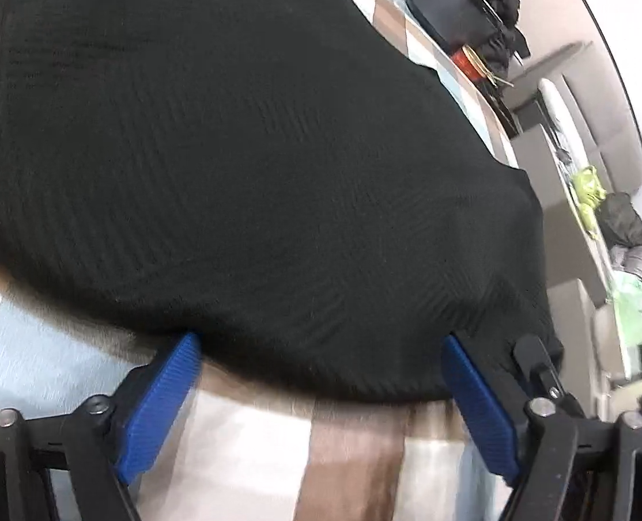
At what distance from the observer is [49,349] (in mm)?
92

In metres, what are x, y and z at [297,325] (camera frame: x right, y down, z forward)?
(-0.011, 0.029, 0.157)

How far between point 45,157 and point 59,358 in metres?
0.074

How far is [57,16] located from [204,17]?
3.83 inches

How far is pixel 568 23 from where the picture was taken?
5.653 feet

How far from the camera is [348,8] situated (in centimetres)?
31.3

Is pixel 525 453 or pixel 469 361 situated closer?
pixel 525 453

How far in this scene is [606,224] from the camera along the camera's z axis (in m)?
2.128

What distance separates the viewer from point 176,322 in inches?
4.76

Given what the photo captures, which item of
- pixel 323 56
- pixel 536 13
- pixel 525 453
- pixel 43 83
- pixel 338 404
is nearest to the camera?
pixel 525 453

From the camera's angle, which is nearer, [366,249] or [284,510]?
[284,510]

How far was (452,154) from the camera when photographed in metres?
0.338

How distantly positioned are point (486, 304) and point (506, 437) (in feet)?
0.740

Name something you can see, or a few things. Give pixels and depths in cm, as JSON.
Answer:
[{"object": "black ribbed knit garment", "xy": [215, 134], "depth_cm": 16.0}, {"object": "checked tablecloth", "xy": [272, 480], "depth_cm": 13.0}]

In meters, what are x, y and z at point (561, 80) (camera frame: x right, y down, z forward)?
(1.892, -1.372, 2.038)

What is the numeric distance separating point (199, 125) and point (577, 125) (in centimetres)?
331.4

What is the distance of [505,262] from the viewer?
0.331 m

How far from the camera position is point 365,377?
6.75 inches
